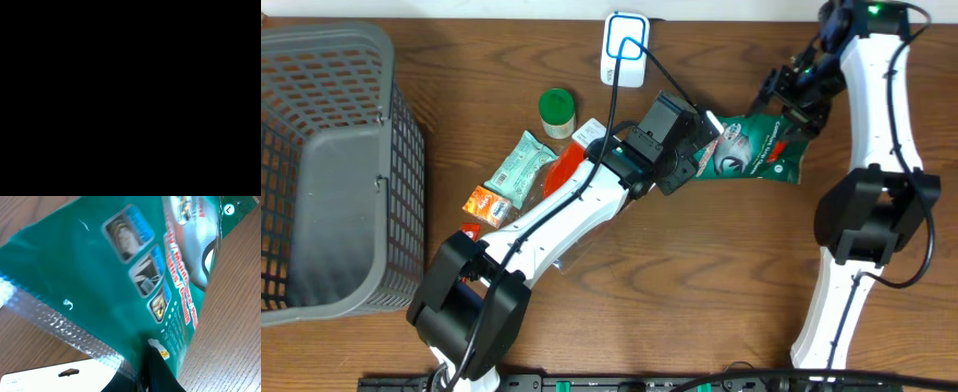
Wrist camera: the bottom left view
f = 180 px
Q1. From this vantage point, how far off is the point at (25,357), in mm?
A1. 268 millimeters.

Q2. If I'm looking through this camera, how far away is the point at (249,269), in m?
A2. 0.242 meters.

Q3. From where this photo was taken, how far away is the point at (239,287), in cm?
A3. 23.7 centimeters.

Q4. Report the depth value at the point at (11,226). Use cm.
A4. 32.9 centimeters.

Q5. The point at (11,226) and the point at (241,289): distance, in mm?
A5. 395 millimeters.

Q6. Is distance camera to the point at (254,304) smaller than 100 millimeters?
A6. Nope.

